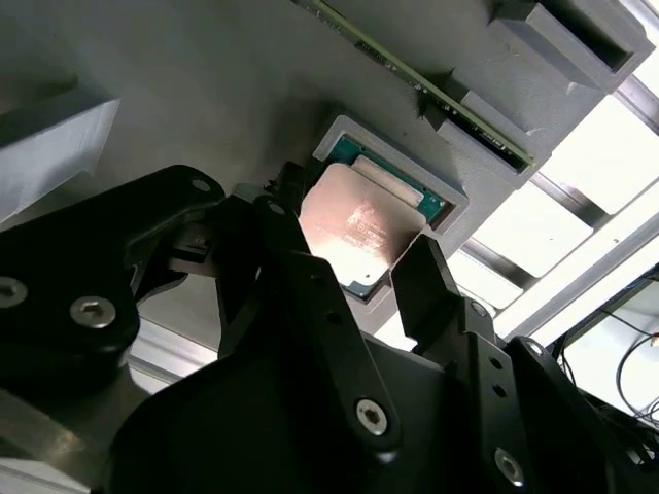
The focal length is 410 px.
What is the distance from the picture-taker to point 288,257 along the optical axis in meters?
0.091

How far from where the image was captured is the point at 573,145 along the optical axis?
0.154m

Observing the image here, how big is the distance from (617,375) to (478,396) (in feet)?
4.824

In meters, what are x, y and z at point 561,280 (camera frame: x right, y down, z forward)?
(0.108, 0.016, 0.188)

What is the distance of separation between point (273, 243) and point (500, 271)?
0.428ft

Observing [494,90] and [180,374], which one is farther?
[180,374]

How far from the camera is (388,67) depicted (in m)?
0.128

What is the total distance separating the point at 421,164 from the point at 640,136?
0.273 ft

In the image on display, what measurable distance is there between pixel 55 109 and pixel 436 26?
121 mm

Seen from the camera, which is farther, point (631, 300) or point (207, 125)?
point (631, 300)

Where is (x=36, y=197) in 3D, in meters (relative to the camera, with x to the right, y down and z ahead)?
(-0.093, -0.015, 0.129)

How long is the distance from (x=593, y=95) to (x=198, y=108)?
0.137 metres

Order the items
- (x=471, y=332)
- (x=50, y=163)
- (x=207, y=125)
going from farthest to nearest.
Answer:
(x=207, y=125), (x=50, y=163), (x=471, y=332)

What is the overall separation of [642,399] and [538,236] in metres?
1.519

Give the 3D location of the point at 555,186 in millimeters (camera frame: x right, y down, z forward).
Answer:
(92, -23, 163)

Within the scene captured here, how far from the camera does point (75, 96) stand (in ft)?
0.444

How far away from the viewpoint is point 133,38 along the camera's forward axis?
13.4 centimetres

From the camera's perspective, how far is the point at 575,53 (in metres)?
0.111

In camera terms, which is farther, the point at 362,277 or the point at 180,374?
the point at 180,374

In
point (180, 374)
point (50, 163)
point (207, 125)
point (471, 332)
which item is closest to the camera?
point (471, 332)

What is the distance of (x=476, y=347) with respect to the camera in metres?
0.094

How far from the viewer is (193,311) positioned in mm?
196

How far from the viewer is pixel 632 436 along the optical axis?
148.4 cm
